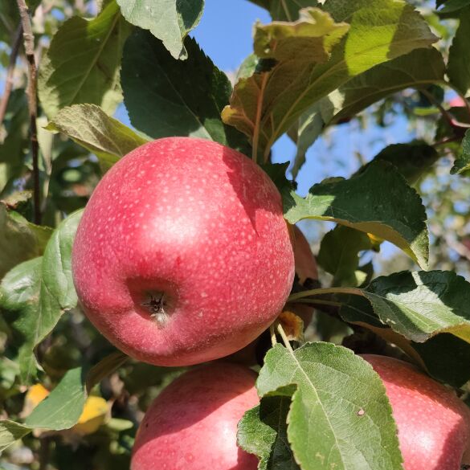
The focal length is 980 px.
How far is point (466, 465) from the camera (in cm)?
37.9
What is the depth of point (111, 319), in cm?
34.9
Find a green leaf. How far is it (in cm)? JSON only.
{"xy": [341, 436], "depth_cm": 32.7}
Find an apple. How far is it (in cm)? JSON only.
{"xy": [183, 253], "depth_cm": 33.4}
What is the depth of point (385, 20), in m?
0.33
